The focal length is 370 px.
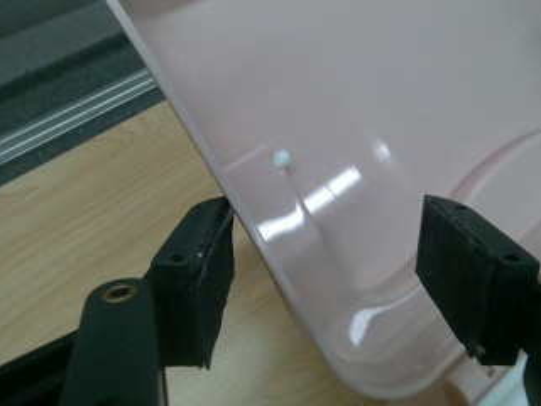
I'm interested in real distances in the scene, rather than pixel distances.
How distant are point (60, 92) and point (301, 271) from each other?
1.231 m

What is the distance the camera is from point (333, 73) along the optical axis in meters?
0.166

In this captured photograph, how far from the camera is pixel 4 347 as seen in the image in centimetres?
23.0

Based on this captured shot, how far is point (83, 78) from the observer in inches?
45.10

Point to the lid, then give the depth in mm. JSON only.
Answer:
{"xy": [404, 102], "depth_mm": 171}

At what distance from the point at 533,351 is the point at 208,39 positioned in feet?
0.475

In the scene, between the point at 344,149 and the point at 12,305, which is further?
the point at 12,305

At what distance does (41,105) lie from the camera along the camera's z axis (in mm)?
1098

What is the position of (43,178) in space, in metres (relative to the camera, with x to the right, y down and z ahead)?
(-0.174, -0.019, 0.289)

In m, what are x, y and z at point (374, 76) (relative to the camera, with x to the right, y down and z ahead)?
(0.049, -0.059, 0.169)

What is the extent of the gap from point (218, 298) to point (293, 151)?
85 millimetres

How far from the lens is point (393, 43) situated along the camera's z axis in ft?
0.566

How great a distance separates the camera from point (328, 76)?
165mm

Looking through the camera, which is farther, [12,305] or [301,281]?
[12,305]

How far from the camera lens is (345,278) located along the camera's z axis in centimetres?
14.1

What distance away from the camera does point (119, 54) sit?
119.4cm

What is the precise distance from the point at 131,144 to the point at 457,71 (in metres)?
0.242

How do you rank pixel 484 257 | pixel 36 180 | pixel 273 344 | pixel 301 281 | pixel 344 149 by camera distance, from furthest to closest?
pixel 36 180
pixel 273 344
pixel 344 149
pixel 301 281
pixel 484 257
